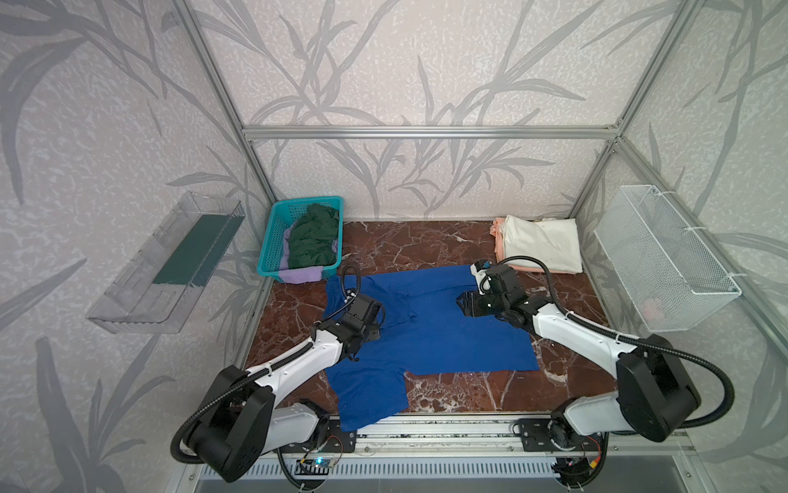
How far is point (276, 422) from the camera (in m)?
0.515
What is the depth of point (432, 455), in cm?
72.8
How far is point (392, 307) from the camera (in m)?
0.968
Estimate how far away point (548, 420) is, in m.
0.767
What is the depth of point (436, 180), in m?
1.144
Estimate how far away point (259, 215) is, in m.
1.125
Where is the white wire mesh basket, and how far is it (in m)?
(667, 286), 0.789 m
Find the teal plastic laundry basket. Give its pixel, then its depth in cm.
(282, 213), 117.7 cm
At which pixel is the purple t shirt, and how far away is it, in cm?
(297, 275), 94.5 cm
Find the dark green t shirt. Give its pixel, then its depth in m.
(312, 237), 1.087 m
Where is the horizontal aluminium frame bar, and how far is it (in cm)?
(586, 132), 96.6 cm
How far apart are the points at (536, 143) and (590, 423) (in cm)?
83.5
